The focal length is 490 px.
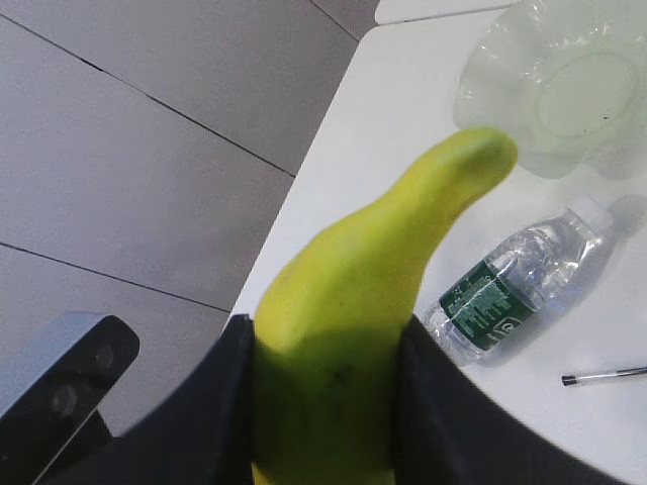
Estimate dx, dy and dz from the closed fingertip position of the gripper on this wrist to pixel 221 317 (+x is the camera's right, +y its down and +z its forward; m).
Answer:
(-0.283, 0.232, 1.238)

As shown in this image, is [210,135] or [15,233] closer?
[15,233]

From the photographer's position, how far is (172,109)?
43.75 inches

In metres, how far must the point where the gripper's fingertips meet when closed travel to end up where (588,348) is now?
0.357

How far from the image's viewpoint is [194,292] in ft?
4.231

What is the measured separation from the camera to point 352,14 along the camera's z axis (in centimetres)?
126.9

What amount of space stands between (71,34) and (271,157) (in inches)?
20.07

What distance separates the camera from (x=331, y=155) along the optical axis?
30.62 inches

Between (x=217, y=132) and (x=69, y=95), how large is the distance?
12.53 inches

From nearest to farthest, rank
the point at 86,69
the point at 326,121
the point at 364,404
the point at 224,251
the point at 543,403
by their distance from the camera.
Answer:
the point at 364,404 < the point at 543,403 < the point at 326,121 < the point at 86,69 < the point at 224,251

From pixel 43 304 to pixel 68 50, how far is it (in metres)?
0.545

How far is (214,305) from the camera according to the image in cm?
133.4

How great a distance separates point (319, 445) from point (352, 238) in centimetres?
3.9

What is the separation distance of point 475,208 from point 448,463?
49.5 cm

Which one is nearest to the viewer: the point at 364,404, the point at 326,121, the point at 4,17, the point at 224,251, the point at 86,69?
the point at 364,404

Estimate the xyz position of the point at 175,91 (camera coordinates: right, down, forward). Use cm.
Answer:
(-33.2, -29.2, 110.1)

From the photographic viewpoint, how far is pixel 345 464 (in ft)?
0.307

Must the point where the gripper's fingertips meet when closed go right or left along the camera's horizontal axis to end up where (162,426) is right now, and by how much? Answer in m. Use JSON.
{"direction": "left", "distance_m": 0.022}

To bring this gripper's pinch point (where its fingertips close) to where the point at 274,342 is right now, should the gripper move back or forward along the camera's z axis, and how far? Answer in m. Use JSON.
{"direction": "back", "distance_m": 0.029}

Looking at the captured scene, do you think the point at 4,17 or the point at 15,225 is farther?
the point at 15,225

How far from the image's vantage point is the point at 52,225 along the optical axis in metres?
1.056

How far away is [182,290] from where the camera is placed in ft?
4.162

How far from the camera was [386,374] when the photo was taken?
0.096m

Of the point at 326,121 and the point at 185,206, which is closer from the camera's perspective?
the point at 326,121

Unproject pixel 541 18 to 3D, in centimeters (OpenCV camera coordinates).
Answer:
(22.3, -21.3, 51.8)

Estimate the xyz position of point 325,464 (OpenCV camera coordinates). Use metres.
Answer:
(0.000, 0.045, 0.093)

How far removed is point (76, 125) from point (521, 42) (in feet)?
2.834
